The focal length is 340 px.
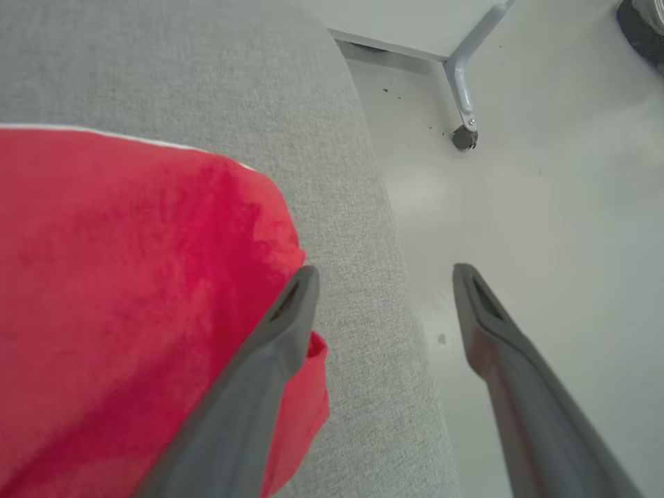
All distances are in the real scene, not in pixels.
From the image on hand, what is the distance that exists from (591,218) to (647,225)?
375mm

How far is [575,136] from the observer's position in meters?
1.087

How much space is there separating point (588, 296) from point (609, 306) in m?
0.099

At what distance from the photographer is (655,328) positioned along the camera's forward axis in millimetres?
963

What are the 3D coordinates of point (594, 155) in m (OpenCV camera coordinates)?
(0.938, -0.335, 1.107)

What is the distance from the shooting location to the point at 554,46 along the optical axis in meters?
1.218

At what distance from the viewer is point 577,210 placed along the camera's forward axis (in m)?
0.968

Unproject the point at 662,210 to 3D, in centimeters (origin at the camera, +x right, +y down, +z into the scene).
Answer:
(133.5, -15.6, 120.9)

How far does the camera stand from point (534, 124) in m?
1.003

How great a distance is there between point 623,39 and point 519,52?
43.22 inches

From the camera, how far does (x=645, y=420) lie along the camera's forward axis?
32.57 inches

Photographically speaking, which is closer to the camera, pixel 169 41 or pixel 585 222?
pixel 169 41

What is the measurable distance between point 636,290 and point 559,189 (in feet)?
1.411

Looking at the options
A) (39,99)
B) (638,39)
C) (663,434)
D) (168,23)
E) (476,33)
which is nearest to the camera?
(39,99)

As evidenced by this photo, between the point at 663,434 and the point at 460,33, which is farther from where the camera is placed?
the point at 663,434

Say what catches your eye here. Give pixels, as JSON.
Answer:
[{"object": "wheeled table leg", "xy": [465, 104]}]

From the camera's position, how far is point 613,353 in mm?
852

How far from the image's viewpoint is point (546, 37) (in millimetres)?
1214
